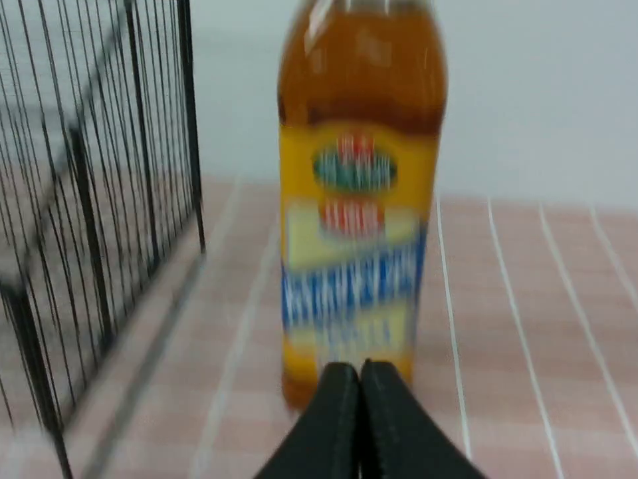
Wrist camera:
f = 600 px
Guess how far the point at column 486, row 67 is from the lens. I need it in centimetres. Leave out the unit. 52.1
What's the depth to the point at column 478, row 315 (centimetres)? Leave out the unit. 43.8
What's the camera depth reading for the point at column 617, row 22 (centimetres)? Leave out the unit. 48.3
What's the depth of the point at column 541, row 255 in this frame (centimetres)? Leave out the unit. 51.1
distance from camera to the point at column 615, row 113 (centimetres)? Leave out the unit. 53.2
